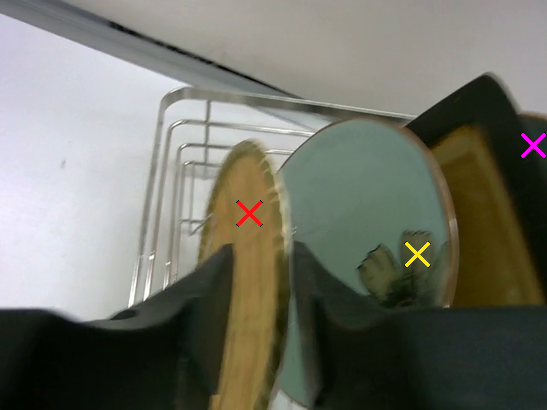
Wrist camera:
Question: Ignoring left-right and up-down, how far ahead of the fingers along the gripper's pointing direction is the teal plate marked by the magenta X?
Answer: 46 millimetres.

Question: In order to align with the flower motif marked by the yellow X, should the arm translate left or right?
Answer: Right.

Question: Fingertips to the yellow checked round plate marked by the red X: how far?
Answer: 38 millimetres.

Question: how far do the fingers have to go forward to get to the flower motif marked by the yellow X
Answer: 11 millimetres.

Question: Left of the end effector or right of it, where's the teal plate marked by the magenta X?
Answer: Right.

